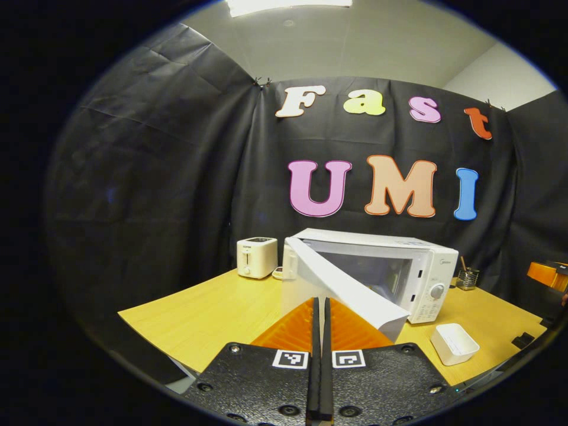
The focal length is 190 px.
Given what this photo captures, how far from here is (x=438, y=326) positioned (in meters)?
0.218

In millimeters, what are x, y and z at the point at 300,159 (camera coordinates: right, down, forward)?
(74, -302, 906)

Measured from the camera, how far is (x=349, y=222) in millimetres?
792

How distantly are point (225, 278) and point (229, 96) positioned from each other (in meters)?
1.022

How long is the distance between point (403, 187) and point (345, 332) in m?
0.799

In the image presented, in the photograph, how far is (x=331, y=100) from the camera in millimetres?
880

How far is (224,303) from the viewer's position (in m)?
0.467

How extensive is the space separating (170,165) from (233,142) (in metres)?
0.435

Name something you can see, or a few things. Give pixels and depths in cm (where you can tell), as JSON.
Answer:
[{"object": "door", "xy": [345, 290]}, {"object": "white toaster", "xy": [257, 257], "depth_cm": 70.4}]

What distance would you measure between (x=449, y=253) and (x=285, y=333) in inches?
15.98

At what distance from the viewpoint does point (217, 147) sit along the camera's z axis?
2.745ft

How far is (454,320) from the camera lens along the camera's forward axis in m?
0.265

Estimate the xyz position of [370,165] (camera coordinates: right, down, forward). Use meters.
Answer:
(0.374, -0.246, 0.753)

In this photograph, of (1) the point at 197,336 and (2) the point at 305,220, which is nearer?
(1) the point at 197,336

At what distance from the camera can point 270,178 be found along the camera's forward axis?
963 millimetres

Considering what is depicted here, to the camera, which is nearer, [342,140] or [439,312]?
[439,312]

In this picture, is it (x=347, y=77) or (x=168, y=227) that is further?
(x=347, y=77)

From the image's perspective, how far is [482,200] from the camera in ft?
1.759
